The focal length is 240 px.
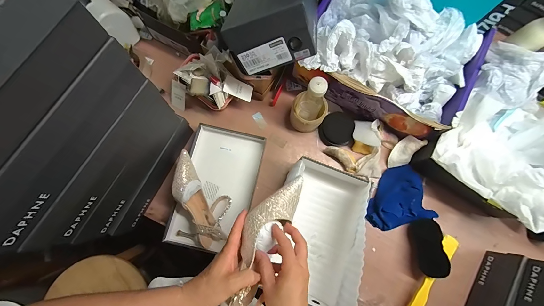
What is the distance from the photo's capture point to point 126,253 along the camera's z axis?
0.752 meters

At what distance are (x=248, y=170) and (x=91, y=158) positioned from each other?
1.141ft

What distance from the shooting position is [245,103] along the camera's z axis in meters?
0.684

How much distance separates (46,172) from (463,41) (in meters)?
0.841

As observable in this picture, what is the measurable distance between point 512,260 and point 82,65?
86.6 centimetres

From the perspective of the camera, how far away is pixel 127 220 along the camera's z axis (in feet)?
1.765

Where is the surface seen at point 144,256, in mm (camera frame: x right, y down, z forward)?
(-555, 450, 1037)

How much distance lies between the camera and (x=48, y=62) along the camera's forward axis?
242mm

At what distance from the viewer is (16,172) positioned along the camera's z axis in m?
0.267

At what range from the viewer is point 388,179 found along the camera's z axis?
618mm

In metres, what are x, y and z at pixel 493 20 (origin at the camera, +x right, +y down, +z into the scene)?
(0.505, -0.302, 0.545)

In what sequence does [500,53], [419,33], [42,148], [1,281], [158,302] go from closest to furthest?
[42,148] < [158,302] < [419,33] < [500,53] < [1,281]

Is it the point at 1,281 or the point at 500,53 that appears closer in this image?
the point at 500,53

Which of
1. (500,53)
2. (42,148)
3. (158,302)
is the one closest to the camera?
(42,148)

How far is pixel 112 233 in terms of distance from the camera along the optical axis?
0.502 m

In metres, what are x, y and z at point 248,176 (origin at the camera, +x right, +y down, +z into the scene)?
(-0.063, 0.062, 0.631)

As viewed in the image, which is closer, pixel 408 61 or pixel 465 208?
pixel 408 61

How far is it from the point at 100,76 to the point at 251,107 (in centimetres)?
41.1

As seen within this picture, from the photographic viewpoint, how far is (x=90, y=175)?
37.1 centimetres

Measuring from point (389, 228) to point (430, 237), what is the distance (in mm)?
95

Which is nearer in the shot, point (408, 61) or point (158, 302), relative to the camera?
point (158, 302)

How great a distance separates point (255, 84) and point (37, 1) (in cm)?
45.2

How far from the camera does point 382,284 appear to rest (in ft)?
1.915
